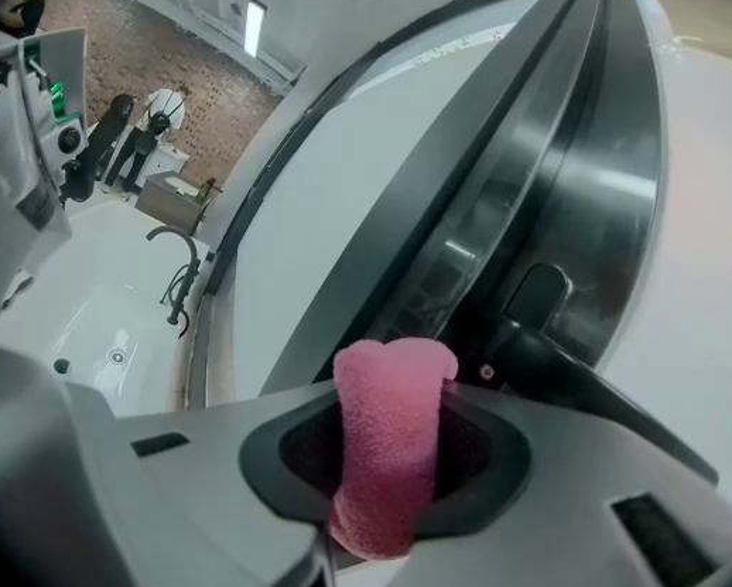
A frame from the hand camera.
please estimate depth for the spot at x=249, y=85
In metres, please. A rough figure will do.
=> ~2.1 m
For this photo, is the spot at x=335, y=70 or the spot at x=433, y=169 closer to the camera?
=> the spot at x=433, y=169
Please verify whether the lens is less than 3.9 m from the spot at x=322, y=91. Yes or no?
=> yes
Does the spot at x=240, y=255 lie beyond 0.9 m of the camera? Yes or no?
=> yes
